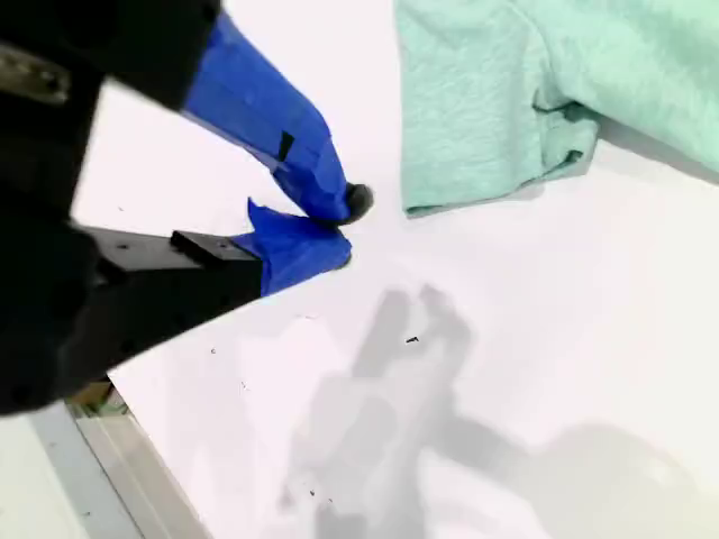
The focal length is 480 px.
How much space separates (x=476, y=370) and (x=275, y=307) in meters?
0.108

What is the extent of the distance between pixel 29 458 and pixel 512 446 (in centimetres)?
27.2

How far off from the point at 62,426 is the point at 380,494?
0.726 feet

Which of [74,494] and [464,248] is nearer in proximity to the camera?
[464,248]

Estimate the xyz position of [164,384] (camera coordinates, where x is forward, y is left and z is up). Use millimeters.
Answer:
(263, 118, -74)

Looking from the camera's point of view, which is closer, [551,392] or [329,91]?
[551,392]

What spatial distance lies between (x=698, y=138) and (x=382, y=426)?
14.2 cm

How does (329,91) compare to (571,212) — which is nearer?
(571,212)

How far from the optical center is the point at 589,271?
15.0 centimetres

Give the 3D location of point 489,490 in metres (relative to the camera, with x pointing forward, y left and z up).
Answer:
(0.154, -0.033, -0.079)

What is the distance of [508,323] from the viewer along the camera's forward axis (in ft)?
0.526

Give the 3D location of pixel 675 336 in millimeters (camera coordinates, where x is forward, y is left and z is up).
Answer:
(133, -78, -23)

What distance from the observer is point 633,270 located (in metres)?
0.143

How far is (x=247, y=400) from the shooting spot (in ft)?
0.744

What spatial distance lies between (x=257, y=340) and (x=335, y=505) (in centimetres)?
8.7

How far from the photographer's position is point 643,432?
0.133 meters

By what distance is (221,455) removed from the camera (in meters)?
0.228

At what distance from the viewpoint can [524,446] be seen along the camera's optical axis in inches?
5.90

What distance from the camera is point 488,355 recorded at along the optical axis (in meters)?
0.162

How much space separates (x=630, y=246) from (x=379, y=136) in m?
0.119

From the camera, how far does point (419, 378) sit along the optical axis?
17.5 cm
